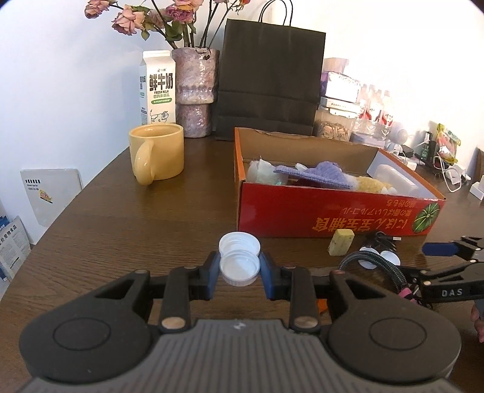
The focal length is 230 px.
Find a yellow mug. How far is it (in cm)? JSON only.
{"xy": [155, 145], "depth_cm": 32.3}
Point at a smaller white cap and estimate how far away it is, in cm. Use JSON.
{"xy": [239, 265], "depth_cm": 14.0}
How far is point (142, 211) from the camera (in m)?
0.287
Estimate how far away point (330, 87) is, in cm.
48.1
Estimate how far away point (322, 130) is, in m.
0.561
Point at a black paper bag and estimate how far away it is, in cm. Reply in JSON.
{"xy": [269, 71], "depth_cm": 49.1}
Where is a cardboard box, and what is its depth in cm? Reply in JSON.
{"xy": [269, 210], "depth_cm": 23.7}
